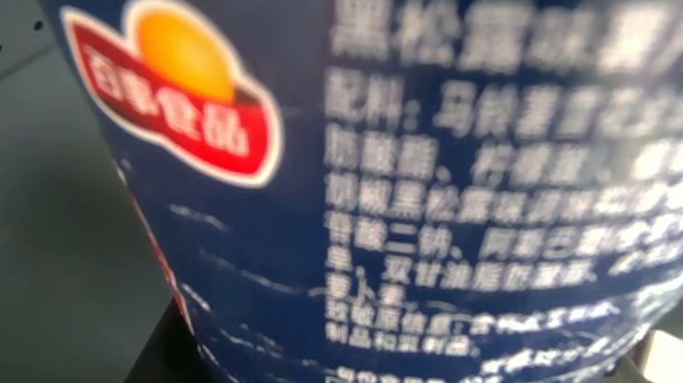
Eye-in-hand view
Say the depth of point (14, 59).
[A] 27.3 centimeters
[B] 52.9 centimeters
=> A
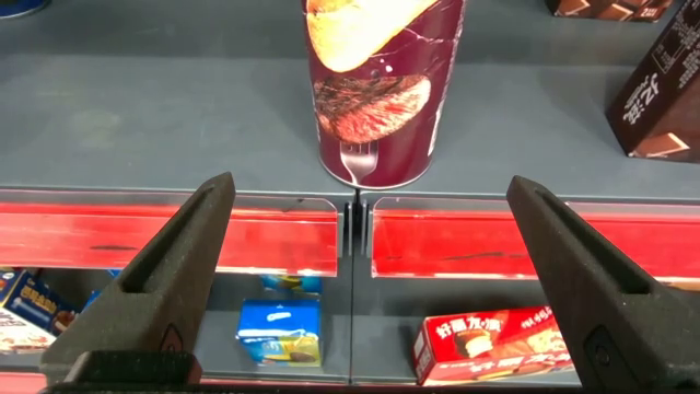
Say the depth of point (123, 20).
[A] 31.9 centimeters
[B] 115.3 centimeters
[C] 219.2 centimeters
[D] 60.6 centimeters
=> A
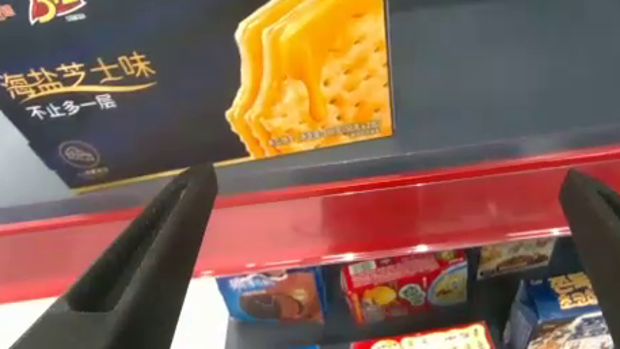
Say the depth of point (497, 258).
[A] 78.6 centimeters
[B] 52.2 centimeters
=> B
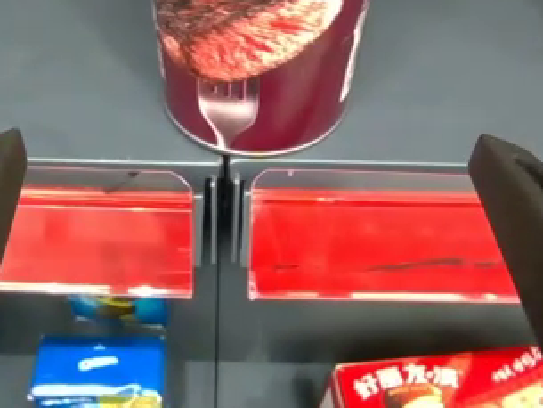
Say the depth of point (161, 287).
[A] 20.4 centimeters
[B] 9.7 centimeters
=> A
